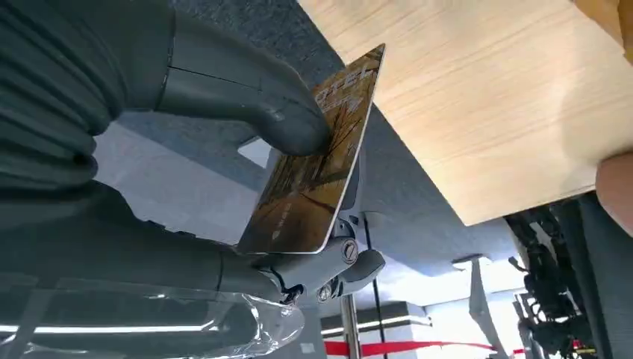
### Please identify which of pixel (611, 176) and pixel (407, 215) is nearest the camera.
Pixel (611, 176)

### Which one is farther, camera-wise: pixel (427, 198) or pixel (547, 293)?
Pixel (427, 198)

### Estimate the real-world distance between pixel (451, 178) and pixel (398, 305).
5.48 m

### Depth-wise, which is further back, pixel (398, 305) or pixel (385, 191)?
Pixel (398, 305)

### How far into the scene is pixel (451, 178), counting from the camera?
0.41 m

